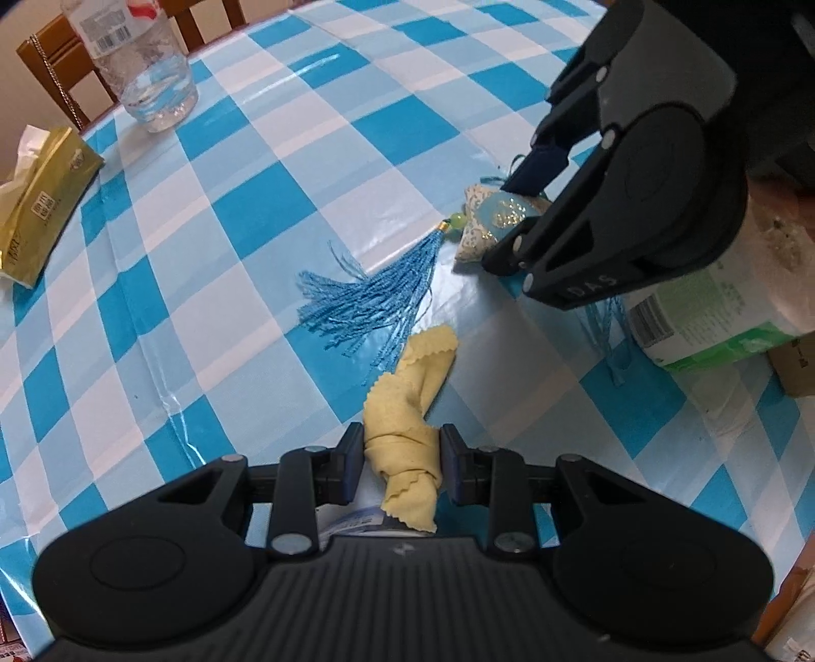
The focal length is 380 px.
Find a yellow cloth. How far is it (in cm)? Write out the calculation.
Location: (400, 444)
Edges: (363, 420), (432, 428)
Apparent span = √((432 - 363)² + (428 - 420)²) = 69 px
Actual span ≈ 2.8 cm
Depth = focal length × actual span / apparent span = 380 × 2.8 / 69 = 15.4 cm
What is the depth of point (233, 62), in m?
0.269
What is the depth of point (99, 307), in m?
0.203
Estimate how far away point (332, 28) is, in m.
0.279
